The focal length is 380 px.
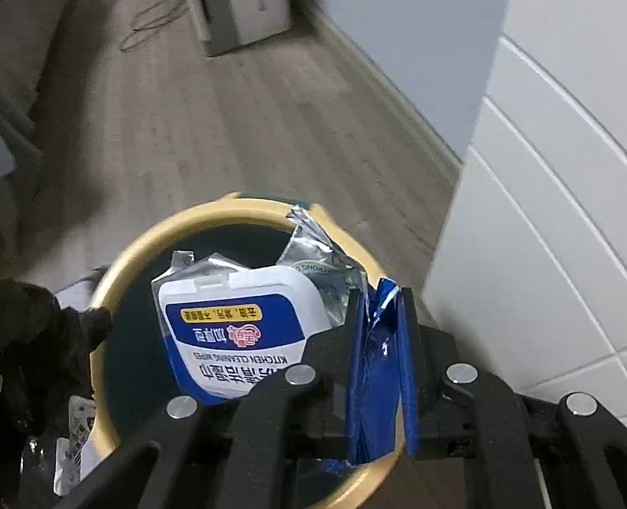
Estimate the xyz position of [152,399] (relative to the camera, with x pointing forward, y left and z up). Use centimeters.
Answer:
(31.8, 15.5, -13.8)

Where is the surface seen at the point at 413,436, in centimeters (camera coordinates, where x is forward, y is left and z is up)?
(6.5, -1.8, -3.6)

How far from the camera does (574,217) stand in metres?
0.161

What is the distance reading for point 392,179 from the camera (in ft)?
2.018

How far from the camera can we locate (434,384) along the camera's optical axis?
0.249 feet

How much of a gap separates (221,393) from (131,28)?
1.326 meters

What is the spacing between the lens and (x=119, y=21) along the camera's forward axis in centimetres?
108.3

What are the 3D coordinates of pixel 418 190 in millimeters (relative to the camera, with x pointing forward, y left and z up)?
(599, -170, 104)

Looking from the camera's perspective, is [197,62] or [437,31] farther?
[197,62]

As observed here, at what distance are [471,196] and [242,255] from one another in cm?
20.0

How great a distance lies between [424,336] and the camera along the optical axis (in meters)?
0.093

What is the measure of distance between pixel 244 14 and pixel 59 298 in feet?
2.541

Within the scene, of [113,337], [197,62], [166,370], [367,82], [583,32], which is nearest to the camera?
[583,32]

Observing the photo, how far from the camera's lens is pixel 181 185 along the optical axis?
672 millimetres

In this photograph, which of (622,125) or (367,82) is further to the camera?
(367,82)

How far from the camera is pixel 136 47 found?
0.954 metres

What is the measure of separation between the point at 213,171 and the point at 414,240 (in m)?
0.380

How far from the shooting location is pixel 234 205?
302 millimetres

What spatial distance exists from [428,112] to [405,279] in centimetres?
26.2

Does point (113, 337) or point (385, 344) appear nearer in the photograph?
point (385, 344)

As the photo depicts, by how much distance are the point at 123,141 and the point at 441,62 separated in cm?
67.9

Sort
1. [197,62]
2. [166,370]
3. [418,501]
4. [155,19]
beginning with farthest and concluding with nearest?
[155,19]
[197,62]
[418,501]
[166,370]

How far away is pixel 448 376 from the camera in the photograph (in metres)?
0.075
